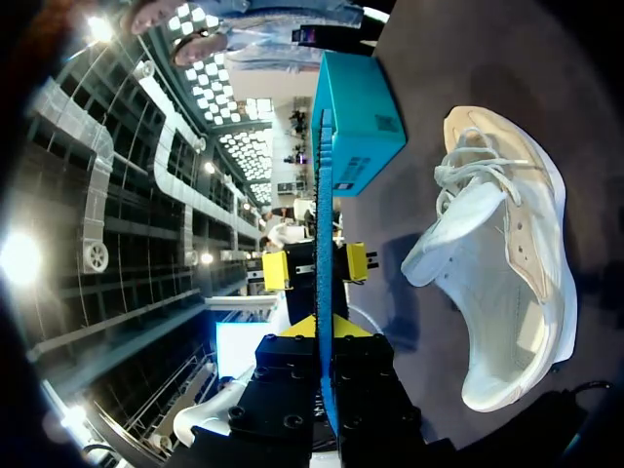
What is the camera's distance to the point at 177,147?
483.9 centimetres

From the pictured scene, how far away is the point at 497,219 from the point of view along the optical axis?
0.318 feet

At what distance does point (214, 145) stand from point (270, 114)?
2.755 metres

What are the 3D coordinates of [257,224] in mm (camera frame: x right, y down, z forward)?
(-2797, -615, 8117)

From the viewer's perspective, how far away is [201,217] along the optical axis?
6.645m

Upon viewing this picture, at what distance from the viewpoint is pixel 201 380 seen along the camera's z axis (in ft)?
15.276

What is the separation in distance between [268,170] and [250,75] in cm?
430.2

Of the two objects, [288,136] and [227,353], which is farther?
[288,136]

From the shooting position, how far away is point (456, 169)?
0.137 metres

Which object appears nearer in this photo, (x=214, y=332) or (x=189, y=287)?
(x=189, y=287)

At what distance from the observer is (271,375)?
6.5 cm

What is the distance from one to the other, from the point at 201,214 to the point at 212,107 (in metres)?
3.955

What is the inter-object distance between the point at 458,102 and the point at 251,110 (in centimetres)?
771.6

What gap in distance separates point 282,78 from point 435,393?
636.6 cm

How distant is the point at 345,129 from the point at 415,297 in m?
0.343

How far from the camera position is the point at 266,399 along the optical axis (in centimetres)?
5.2

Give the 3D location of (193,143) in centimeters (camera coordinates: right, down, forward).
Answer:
(-465.7, -337.6, 554.3)

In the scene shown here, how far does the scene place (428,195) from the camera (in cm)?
30.9

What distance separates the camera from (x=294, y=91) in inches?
192.51

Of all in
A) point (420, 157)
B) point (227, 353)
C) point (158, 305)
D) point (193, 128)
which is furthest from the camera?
point (193, 128)

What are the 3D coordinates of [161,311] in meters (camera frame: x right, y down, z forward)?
(-4.901, 2.142, 4.370)

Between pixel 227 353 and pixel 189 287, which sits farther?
pixel 189 287

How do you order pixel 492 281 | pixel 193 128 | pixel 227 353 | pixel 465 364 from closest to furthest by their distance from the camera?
1. pixel 492 281
2. pixel 465 364
3. pixel 227 353
4. pixel 193 128
